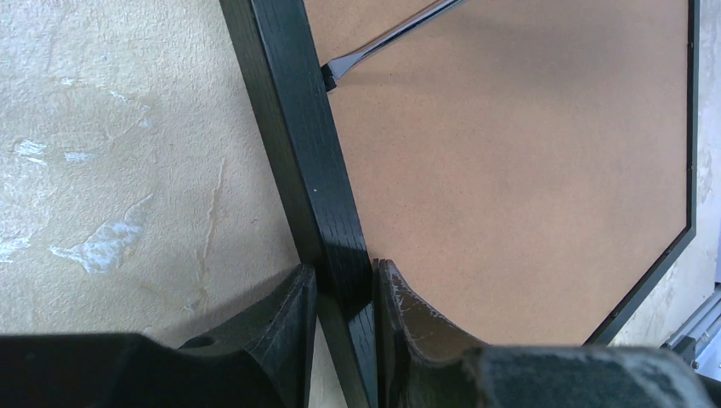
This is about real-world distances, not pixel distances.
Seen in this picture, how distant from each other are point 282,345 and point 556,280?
0.229m

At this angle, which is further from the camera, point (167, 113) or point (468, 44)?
point (468, 44)

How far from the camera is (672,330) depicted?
479 millimetres

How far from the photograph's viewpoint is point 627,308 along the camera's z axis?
314mm

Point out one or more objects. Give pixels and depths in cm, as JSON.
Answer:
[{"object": "table", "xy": [127, 170], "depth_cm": 11.6}, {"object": "brown backing board", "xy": [527, 170], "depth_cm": 22.0}]

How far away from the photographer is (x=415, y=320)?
0.085 m

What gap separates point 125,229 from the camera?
11.7 cm

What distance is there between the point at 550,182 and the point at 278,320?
8.22 inches

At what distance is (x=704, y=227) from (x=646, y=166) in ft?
1.061

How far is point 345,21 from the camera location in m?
0.145

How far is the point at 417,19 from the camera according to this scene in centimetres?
16.2

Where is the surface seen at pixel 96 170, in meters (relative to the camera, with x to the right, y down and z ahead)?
(-0.083, -0.011, 0.111)

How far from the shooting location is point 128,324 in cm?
12.0

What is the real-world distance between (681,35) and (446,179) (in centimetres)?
32.4

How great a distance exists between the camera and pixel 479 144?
0.633 feet

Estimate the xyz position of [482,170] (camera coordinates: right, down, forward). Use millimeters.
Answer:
(63, -20, 197)

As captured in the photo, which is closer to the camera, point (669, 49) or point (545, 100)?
point (545, 100)

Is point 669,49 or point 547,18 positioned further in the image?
point 669,49
